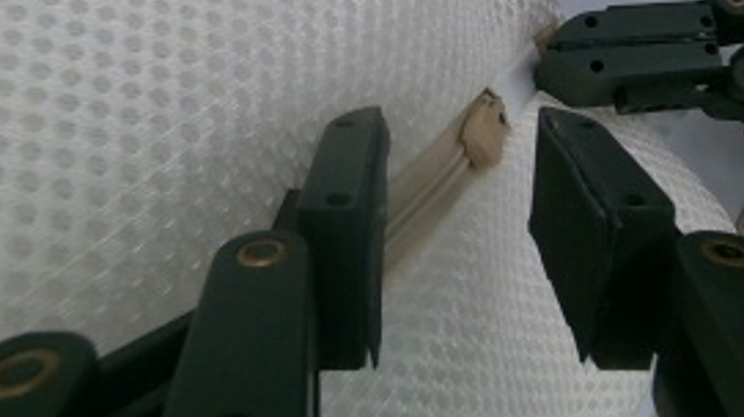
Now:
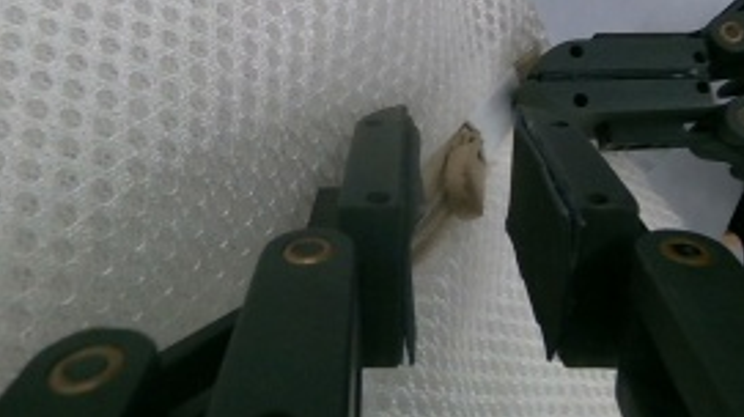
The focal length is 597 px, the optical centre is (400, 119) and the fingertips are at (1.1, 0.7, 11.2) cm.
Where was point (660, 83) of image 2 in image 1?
[670, 47]
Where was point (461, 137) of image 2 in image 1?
[481, 103]
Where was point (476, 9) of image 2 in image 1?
out of view
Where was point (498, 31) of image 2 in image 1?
[516, 7]
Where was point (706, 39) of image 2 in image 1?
[713, 5]
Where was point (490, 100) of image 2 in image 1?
[510, 70]
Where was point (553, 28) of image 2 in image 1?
[567, 5]
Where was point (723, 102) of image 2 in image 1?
[732, 62]
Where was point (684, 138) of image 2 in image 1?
[696, 98]
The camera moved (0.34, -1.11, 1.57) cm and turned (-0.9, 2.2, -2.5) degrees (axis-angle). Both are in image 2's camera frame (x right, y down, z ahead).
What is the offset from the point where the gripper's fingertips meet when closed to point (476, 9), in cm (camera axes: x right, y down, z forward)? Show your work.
Same point in image 1: out of view, so can't triangulate
Depth by eye ≈ 14.8 cm
Right of the camera = (x - centre x) × depth / focal length = (476 - 400) × 14.8 / 597 = 1.9 cm
Down from the camera = (y - centre y) × depth / focal length = (9 - 119) × 14.8 / 597 = -2.7 cm
Offset = (right, down, depth) - fingertips = (1.9, -2.7, 14.8) - (1.1, 0.7, 11.2) = (0.8, -3.4, 3.6) cm
Is that point where the fingertips would close? no
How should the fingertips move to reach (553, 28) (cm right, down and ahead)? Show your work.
Same point in image 1: (567, 5)
Lens distortion: small
Corrected for the turn = (567, 5) rotated by (0.9, -2.2, 2.5) degrees = (548, 3)
Shift in y = 3 - 28 = -25 px
Pixels from centre = 3 - 119 = -116 px
Depth = (focal length × move down - pixels from centre × move ahead) / shift = (597 × (-1.11) - (-116) × 1.57) / (-25) = (-662.67 - (-182.12)) / (-25) = -480.55 / (-25) = 19.2 cm
Right of the camera = (x - centre x) × depth / focal length = (553 - 400) × 19.2 / 597 = 4.9 cm
Down from the camera = (y - centre y) × depth / focal length = (28 - 119) × 19.2 / 597 = -2.9 cm
Offset = (right, down, depth) - fingertips = (4.9, -2.9, 19.2) - (1.1, 0.7, 11.2) = (3.8, -3.6, 8.0) cm
Is that point where the fingertips would close? no
